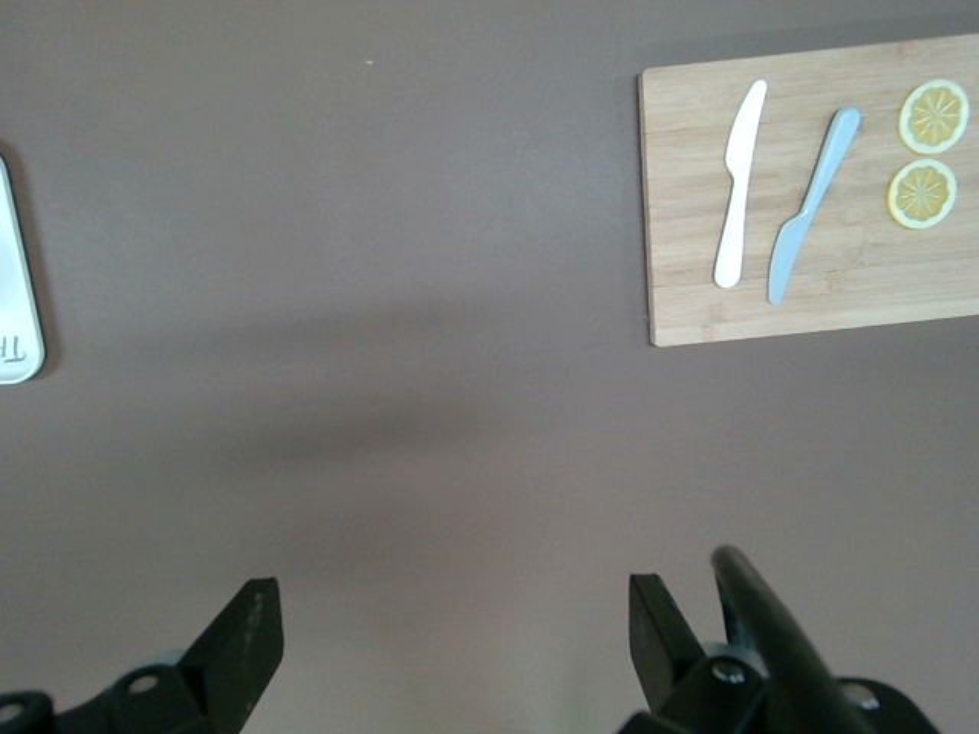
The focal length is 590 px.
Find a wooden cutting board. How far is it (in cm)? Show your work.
Position in the image: (868, 271)
Endpoints: (801, 53), (829, 328)
Span in the image = sqrt((829 - 801)**2 + (328 - 53)**2) = 276 px
Physical span ~ 23.9 cm
Distance from the camera = focal length * physical span / span in the image = 590 * 23.9 / 276 = 51.1 cm
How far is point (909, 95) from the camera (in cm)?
50.0
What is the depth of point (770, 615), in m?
0.108
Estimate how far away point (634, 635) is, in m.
0.147
